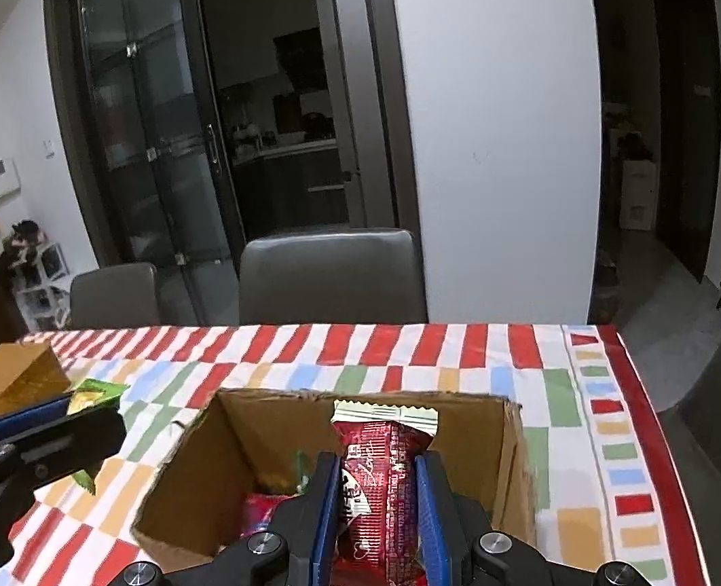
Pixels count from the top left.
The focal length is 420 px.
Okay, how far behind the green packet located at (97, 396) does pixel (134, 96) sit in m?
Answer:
Close to 1.36 meters.
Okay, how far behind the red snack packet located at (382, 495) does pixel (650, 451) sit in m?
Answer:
Close to 0.25 meters.
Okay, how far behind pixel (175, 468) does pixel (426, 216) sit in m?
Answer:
Close to 1.09 meters.
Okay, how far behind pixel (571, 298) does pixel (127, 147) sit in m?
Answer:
Close to 0.28 meters.
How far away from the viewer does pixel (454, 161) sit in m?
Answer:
Roughly 1.24 meters.
